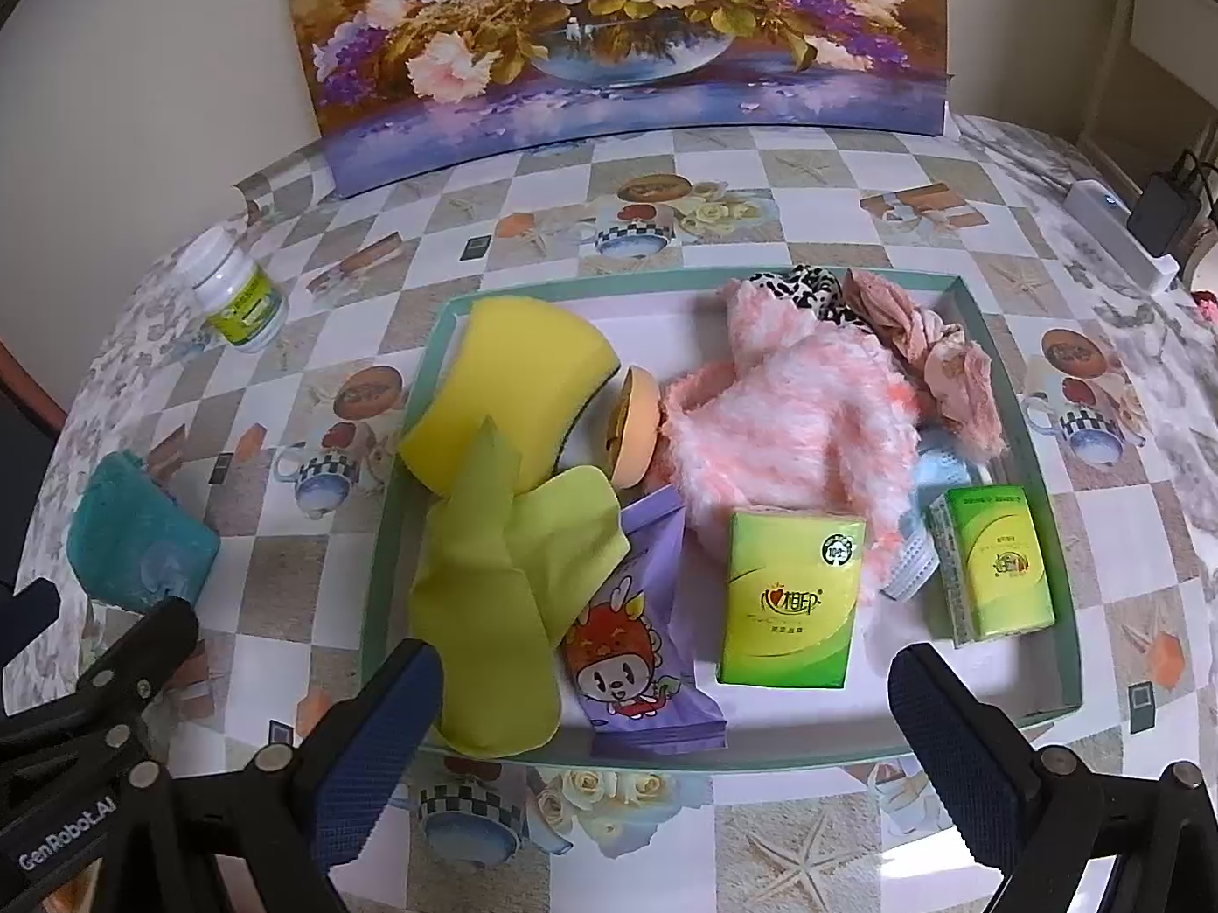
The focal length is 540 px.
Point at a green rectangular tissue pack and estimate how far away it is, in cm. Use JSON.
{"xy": [984, 531], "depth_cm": 18.9}
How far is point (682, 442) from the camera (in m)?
0.202
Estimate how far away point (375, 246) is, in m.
0.370
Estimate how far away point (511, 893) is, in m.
0.171
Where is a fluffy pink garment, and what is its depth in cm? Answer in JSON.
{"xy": [809, 420], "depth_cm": 19.0}
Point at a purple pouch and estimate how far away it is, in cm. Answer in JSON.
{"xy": [629, 649], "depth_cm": 17.4}
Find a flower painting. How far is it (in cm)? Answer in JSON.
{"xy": [503, 52], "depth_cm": 33.6}
